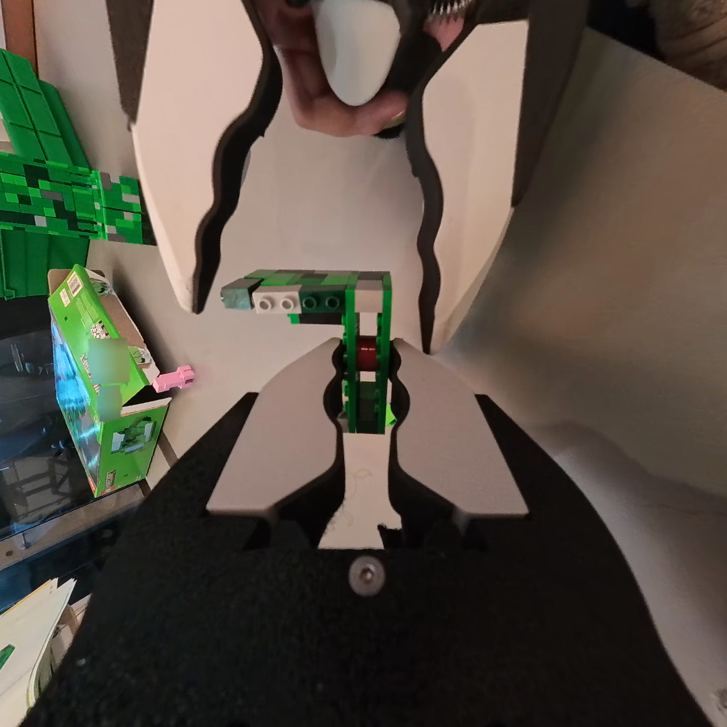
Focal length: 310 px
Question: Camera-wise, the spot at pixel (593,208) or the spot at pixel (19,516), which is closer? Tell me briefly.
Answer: The spot at pixel (593,208).

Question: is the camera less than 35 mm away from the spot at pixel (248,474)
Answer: nope

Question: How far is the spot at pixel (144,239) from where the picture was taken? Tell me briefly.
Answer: About 348 mm from the camera.

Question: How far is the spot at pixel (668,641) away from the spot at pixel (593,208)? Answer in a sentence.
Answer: They're about 195 mm apart.

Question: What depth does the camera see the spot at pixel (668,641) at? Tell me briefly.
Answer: 138 mm from the camera.

